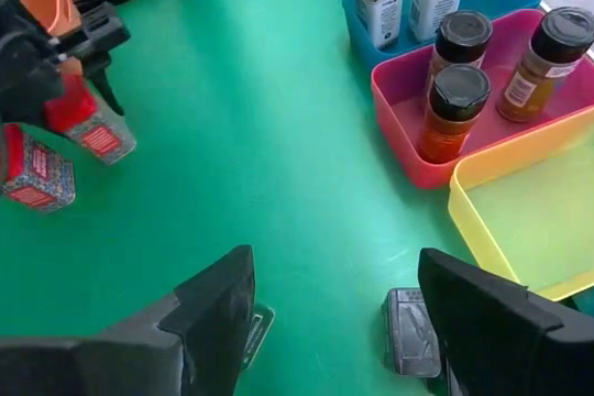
how to center the jaws on the pink bin near (x=585, y=89)? left or right, up or down, how much
a) left by 9.8 inches and down by 1.5 inches b) left by 9.8 inches and up by 1.5 inches c) right by 9.8 inches and up by 1.5 inches d) right by 9.8 inches and down by 1.5 inches
Answer: c
I need the approach-axis distance from the fingertips to the pink bin near (x=585, y=89).
a) 21.3 inches b) 4.6 inches c) 9.9 inches d) 2.1 inches
Answer: c
The yellow bin near (x=551, y=199): still ahead of the fingertips after they advance 20 inches in the direction they face?
a) No b) Yes
Answer: a
Need the left-right offset of the yellow bin near (x=551, y=199) wrt the fingertips.
a) right by 8.9 inches b) left by 8.9 inches
Answer: a
